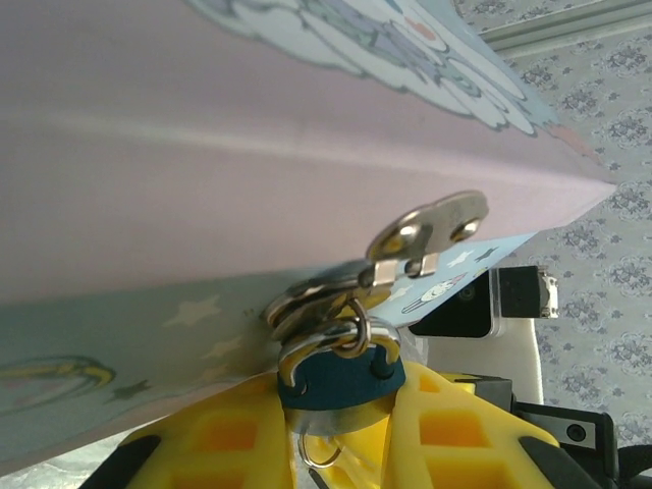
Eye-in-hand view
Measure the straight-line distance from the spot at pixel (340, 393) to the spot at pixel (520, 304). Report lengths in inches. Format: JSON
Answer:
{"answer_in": 5.2}
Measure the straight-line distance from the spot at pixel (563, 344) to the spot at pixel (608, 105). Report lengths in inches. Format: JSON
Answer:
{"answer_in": 15.3}
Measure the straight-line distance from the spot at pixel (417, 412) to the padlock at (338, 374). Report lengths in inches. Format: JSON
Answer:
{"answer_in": 0.6}
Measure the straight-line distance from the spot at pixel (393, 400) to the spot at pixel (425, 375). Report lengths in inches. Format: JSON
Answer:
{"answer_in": 0.4}
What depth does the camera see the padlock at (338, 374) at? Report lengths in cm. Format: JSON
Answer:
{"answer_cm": 7.3}
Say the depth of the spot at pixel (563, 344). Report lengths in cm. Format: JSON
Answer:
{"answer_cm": 62.9}
